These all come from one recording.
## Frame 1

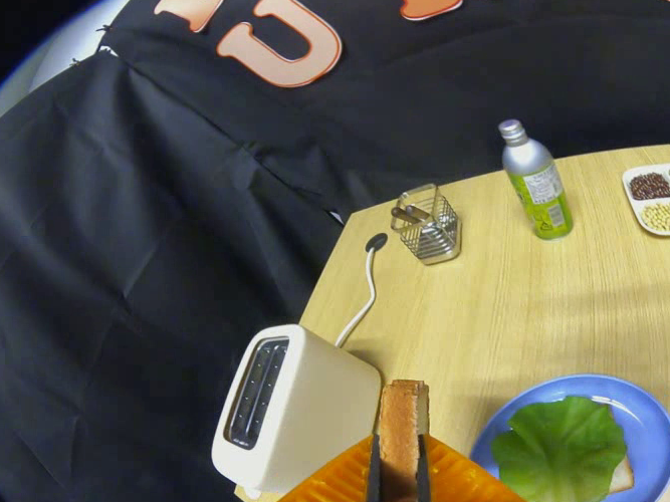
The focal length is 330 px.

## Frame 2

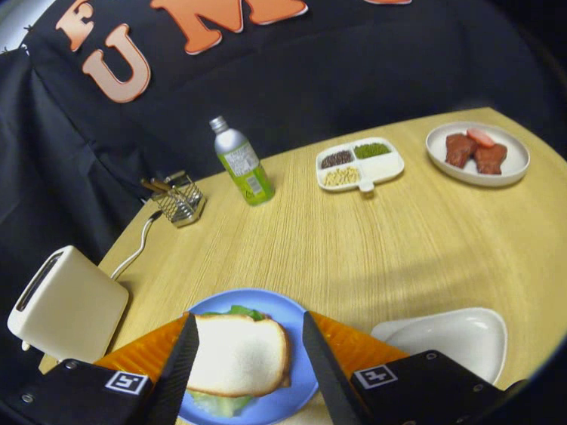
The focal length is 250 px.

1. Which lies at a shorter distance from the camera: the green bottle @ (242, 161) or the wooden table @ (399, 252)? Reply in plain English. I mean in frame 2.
The wooden table is closer to the camera.
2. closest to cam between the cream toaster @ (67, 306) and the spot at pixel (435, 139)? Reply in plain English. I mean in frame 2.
Pretty sure it's the cream toaster @ (67, 306).
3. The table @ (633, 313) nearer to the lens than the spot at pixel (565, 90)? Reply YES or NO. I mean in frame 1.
YES.
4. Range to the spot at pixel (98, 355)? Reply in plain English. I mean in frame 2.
I'd estimate 9.5 inches.
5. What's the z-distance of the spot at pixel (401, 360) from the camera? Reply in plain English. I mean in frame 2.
Somewhere near 2.8 inches.
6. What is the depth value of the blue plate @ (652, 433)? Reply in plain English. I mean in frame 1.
Close to 5.2 inches.
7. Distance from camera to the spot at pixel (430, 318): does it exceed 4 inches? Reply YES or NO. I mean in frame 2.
YES.
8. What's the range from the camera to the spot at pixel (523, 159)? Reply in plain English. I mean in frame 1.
Looks like 12.5 inches.
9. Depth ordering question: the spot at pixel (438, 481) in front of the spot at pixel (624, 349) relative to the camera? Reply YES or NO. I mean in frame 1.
YES.
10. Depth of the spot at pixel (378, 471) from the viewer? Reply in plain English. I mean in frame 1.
About 3.7 inches.
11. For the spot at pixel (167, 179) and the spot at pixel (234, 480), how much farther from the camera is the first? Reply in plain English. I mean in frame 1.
Approximately 26.6 inches.
